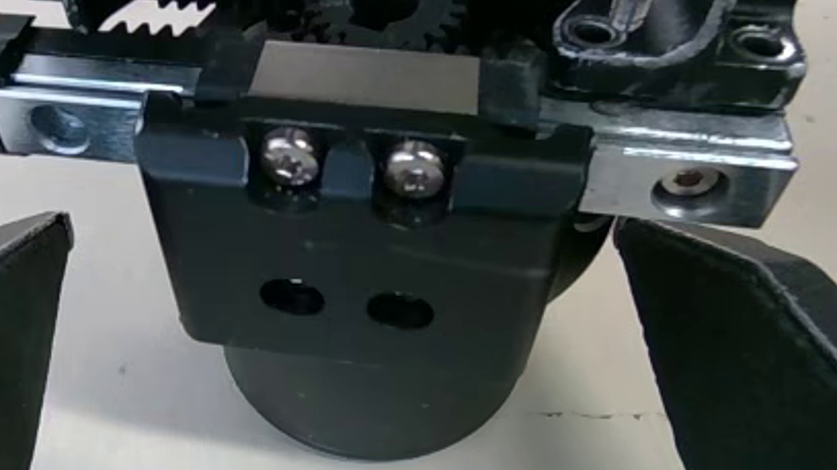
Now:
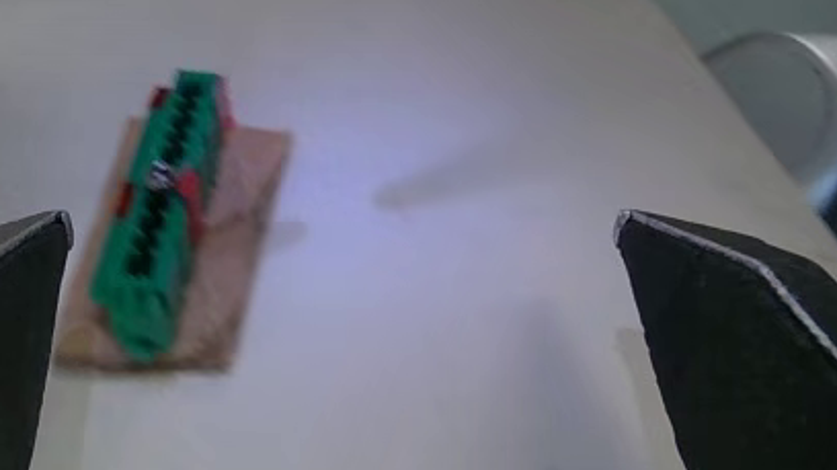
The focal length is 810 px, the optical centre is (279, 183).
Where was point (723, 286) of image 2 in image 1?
on the gripper
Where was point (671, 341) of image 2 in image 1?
on the gripper
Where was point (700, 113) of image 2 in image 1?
out of view
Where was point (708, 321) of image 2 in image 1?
on the gripper
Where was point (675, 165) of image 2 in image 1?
out of view
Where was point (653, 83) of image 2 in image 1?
out of view
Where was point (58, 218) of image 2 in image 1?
on the gripper
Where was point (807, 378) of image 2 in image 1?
on the gripper
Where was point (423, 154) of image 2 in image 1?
out of view
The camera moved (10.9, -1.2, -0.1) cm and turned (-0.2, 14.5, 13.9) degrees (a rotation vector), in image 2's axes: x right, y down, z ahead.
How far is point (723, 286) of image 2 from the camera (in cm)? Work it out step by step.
In image 1: it moves with the camera, so can't triangulate
Depth by eye ≈ 8.0 cm
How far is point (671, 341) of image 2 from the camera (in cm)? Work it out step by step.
In image 1: it moves with the camera, so can't triangulate
Depth by eye ≈ 9.0 cm
